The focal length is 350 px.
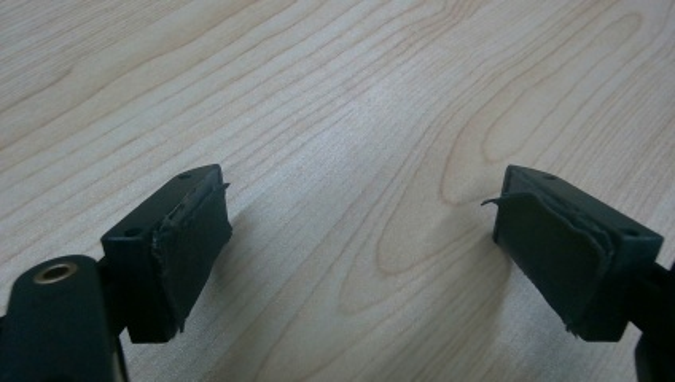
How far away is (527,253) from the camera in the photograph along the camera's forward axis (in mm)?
79

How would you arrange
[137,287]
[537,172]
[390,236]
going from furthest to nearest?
[390,236]
[537,172]
[137,287]

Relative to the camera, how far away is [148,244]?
0.060m

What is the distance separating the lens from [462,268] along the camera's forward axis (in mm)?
99

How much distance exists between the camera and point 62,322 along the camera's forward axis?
0.165 ft

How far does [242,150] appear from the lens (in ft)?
0.372

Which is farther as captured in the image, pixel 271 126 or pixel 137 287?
pixel 271 126

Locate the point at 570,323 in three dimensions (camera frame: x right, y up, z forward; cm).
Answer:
(4.7, -2.6, 6.8)

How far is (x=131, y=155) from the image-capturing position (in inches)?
4.44

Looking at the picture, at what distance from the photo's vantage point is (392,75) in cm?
12.8

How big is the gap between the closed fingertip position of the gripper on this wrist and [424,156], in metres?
0.026

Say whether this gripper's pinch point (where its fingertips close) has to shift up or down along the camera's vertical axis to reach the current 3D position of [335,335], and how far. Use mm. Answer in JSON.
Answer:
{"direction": "down", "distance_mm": 32}

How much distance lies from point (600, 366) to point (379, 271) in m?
0.061

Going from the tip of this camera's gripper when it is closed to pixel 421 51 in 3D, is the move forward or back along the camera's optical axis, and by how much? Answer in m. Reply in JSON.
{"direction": "forward", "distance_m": 0.021}

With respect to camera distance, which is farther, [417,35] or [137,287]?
[417,35]

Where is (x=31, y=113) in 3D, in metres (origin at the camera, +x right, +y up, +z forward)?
(-0.106, 0.027, 0.119)

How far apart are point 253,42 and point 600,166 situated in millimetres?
132

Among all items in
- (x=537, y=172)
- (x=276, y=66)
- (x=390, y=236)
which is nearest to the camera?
(x=537, y=172)

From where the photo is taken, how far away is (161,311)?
2.48 inches

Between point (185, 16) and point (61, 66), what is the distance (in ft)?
0.163

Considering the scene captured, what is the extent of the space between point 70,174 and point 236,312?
7.2 centimetres

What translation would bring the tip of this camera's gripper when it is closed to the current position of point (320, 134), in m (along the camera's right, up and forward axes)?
(-0.016, 0.025, 0.004)

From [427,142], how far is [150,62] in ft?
0.350

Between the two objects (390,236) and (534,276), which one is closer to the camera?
(534,276)

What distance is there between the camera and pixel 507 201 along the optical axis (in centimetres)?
8.4

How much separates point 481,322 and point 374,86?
0.084 m

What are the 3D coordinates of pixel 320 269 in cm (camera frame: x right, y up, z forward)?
(-0.4, -2.3, 9.8)
